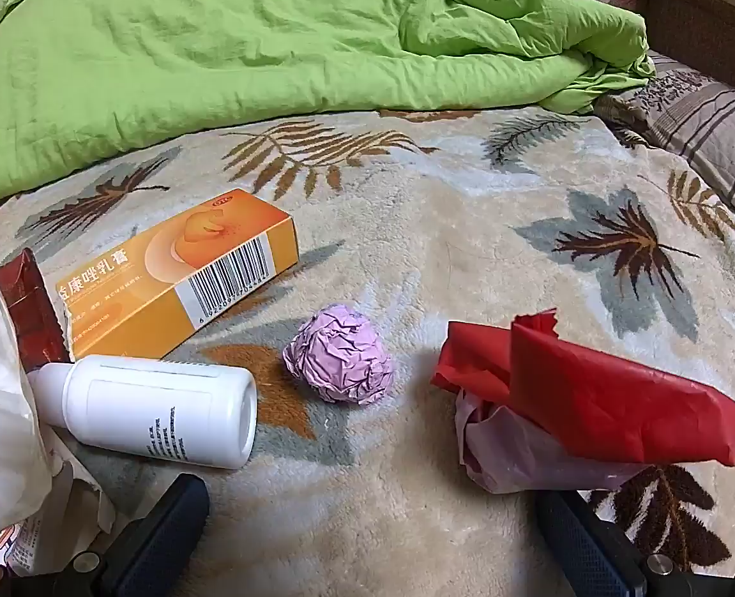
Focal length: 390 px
If I'm looking through this camera, how far away is the spot at (244, 149)? In cm, please. -> 28.1
If I'm looking through this camera, how far away is the spot at (511, 454)? In cm, please. -> 8.3
If I'm looking through this camera, how far away is the spot at (191, 71)? In cm, please. -> 33.3
If I'm looking through this camera, how far away is the spot at (169, 143)? In cm, please. -> 30.8
If I'm looking through this camera, how far away is the spot at (263, 195)? In cm, please. -> 22.2
If I'm looking through this camera, how far away is the spot at (440, 209)? In cm, please. -> 19.5
How far apart, point to point, are the spot at (263, 195) and the spot at (511, 454)? In cm, please. -> 19.5
